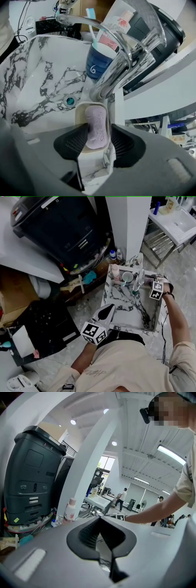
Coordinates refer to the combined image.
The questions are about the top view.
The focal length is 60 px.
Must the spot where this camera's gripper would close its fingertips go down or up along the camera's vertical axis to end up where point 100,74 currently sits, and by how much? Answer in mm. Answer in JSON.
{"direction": "up", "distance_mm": 114}

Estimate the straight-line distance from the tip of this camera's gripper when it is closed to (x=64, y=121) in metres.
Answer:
0.182

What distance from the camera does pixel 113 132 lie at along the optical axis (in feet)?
0.279

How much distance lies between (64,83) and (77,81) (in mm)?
69

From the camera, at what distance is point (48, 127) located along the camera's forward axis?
0.181m

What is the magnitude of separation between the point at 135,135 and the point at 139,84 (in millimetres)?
1173

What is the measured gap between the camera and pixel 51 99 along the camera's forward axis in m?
0.220

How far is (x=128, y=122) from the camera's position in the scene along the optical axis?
750 millimetres

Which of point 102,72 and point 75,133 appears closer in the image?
point 75,133

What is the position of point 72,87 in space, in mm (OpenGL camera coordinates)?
(-131, 55, -278)

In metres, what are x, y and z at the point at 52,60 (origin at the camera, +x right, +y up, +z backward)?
(-0.271, 0.217, -0.257)

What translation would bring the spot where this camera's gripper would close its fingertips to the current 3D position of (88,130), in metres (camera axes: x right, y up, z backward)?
(-0.013, -0.010, 0.010)

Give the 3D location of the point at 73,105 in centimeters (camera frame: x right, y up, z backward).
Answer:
(-11.2, -3.6, -25.2)

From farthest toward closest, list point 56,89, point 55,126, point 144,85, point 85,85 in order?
point 144,85, point 85,85, point 56,89, point 55,126

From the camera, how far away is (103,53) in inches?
4.04

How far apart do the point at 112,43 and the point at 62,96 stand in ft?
0.931

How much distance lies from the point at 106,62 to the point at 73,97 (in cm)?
21.5

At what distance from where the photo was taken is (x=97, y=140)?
0.097 metres

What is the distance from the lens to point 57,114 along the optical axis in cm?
21.3

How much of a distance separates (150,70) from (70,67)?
2.348 ft

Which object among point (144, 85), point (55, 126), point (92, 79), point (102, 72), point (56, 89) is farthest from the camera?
point (144, 85)

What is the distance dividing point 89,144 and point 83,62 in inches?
13.49

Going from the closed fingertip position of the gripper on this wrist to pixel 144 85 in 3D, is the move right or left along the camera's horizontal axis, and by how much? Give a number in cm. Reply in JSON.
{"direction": "right", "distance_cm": 40.6}

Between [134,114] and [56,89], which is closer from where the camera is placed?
[56,89]

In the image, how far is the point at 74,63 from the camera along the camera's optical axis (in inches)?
11.24

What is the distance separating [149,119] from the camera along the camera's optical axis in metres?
0.550

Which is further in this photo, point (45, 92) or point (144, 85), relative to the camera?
point (144, 85)
